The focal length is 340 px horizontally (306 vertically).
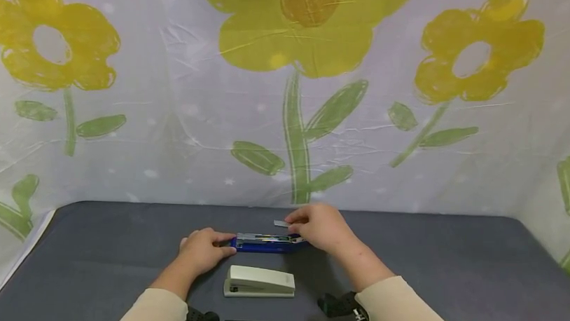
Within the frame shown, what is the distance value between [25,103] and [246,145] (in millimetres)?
367

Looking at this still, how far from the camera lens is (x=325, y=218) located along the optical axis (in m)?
0.532

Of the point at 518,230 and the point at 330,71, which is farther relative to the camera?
the point at 518,230

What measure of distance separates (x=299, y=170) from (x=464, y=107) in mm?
304

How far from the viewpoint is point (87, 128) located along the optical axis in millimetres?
558

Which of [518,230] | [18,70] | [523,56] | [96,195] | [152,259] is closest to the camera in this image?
[18,70]

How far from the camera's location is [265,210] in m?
0.750

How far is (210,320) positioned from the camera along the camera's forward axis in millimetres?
482

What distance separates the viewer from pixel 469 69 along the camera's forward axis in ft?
1.819

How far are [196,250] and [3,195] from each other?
0.346 meters

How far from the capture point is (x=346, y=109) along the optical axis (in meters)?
0.588

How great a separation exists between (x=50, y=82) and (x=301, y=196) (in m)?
0.521

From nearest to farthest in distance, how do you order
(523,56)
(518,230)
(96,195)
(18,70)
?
1. (18,70)
2. (523,56)
3. (96,195)
4. (518,230)

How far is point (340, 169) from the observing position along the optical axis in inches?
27.23

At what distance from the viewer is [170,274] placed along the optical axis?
48.0 centimetres

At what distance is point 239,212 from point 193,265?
23.6cm

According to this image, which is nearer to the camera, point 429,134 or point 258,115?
point 258,115

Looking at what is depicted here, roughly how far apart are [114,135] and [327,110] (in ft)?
1.246

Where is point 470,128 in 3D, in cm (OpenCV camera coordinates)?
(32.4, -6.2, 64.0)

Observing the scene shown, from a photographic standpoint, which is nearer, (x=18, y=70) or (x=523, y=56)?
(x=18, y=70)

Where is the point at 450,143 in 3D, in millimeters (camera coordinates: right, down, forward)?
(299, -35, 658)

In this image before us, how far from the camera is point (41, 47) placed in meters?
0.443

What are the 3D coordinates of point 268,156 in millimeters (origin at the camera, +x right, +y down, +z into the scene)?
(-32, -8, 637)
